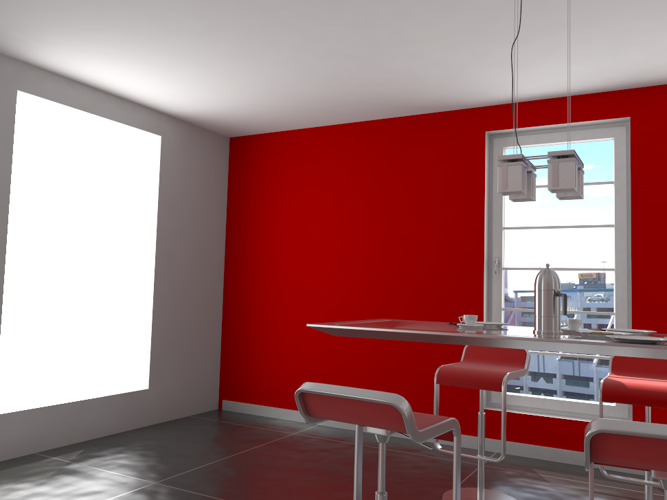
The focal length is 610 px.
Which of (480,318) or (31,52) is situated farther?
(480,318)

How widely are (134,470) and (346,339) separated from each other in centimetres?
201

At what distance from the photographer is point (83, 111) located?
4445mm

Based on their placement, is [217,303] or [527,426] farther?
[217,303]

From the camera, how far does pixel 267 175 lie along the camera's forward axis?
5.66m

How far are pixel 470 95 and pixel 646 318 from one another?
1.96m

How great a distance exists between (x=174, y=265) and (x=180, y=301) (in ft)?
1.07

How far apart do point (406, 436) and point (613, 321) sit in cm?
288

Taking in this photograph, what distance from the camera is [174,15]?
10.7 feet

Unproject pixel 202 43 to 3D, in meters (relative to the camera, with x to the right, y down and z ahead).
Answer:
(-0.78, -1.24, 3.64)

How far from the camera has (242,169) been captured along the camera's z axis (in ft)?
19.1

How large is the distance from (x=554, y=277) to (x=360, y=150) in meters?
2.96

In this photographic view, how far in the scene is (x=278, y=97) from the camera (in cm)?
462

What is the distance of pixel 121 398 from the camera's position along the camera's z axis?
15.5 ft

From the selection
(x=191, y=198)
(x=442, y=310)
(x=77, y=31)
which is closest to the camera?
(x=77, y=31)

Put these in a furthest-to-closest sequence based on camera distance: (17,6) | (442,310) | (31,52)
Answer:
(442,310) → (31,52) → (17,6)

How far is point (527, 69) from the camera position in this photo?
3918mm

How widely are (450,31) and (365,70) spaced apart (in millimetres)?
769

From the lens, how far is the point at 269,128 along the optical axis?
18.1 ft

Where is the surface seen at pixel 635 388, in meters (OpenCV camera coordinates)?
(1.45, 0.67, 2.95)

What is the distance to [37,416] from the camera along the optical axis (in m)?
4.10

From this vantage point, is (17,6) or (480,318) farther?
(480,318)

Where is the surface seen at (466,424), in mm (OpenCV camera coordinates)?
(1003, 1316, 4607)
